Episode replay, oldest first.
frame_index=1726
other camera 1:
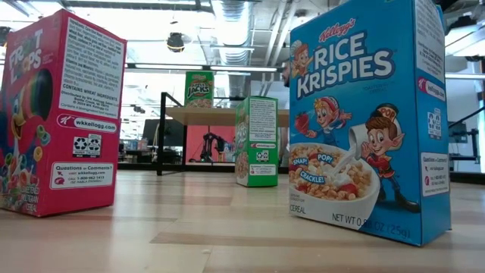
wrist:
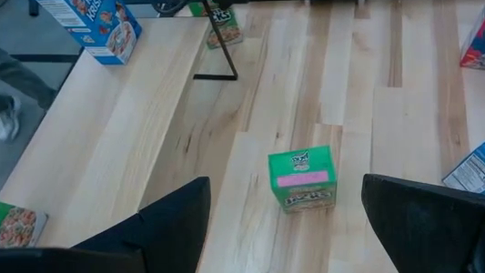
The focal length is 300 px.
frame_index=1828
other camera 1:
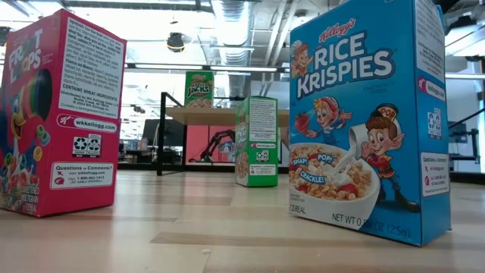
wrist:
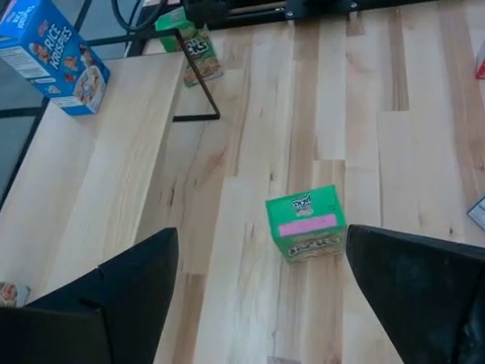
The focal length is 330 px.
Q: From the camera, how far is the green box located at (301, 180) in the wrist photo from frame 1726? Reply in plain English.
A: 12.5in from the camera.
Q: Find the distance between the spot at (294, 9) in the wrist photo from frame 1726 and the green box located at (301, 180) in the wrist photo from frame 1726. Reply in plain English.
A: Somewhere around 17.3in.
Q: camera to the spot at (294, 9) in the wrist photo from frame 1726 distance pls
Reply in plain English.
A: I'd say 24.4in.
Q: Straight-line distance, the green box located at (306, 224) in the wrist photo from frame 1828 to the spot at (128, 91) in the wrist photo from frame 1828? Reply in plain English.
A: That's roughly 11.2in.
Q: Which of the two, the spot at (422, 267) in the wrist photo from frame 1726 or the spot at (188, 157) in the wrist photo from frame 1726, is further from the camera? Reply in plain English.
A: My answer is the spot at (188, 157) in the wrist photo from frame 1726.
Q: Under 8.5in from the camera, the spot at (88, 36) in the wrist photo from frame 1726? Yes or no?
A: no
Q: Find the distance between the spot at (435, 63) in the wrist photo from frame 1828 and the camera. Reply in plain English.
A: Its depth is about 19.8in.
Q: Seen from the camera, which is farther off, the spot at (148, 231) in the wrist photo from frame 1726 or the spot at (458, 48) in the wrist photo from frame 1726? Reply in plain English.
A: The spot at (458, 48) in the wrist photo from frame 1726 is deeper.
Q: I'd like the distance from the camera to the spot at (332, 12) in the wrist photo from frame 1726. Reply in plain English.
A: Somewhere near 23.2in.
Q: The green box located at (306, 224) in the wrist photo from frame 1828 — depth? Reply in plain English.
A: That's 12.4in.
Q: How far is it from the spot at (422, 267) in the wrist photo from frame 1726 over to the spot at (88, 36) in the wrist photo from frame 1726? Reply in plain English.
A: That's roughly 17.0in.
